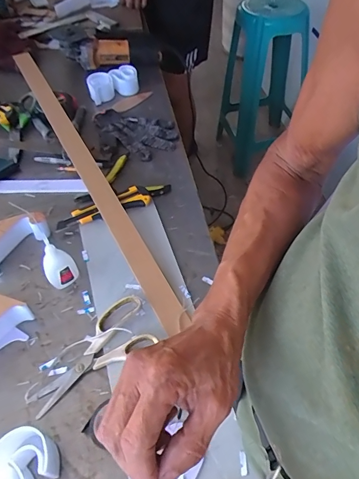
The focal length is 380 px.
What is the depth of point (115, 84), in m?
0.92
